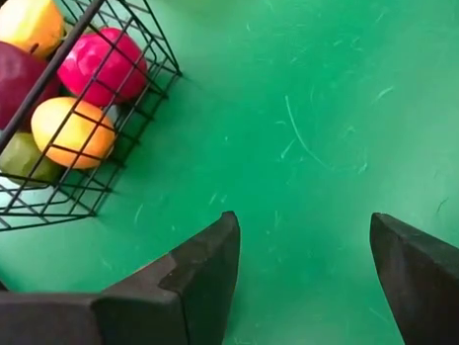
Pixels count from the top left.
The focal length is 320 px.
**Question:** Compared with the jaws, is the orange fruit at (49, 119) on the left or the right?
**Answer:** The orange fruit at (49, 119)? left.

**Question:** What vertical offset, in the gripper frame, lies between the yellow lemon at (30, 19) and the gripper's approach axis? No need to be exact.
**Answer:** I'd say 0.09 m up.

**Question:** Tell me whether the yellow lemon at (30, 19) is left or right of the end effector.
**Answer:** Going by the photo, left.

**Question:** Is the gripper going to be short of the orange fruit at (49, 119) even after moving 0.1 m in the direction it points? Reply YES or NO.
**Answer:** YES

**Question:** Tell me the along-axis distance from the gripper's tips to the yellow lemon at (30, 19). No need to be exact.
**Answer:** Estimated 0.23 m.

